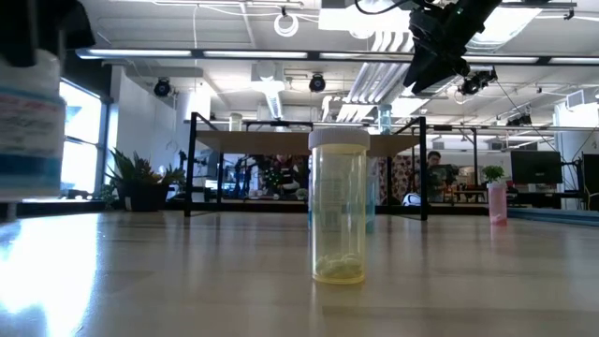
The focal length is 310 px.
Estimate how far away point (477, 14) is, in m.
0.479
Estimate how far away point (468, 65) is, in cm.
55.8
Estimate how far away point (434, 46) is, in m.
0.490
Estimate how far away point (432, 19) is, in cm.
45.4
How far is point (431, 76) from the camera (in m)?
0.558
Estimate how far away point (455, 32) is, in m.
0.499
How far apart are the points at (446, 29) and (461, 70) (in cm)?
13.0
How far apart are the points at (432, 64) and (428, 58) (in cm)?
1.2
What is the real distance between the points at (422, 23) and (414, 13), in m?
0.026
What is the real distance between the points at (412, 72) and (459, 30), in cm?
9.2
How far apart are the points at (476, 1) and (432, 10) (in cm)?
6.5
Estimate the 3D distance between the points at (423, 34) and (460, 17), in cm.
8.7
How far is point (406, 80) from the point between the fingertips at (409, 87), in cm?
2.3
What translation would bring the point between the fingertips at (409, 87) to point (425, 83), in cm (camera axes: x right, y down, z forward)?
2.9, -0.7, -0.1
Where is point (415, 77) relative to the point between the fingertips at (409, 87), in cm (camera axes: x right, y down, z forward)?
-0.1, -1.0, -3.1
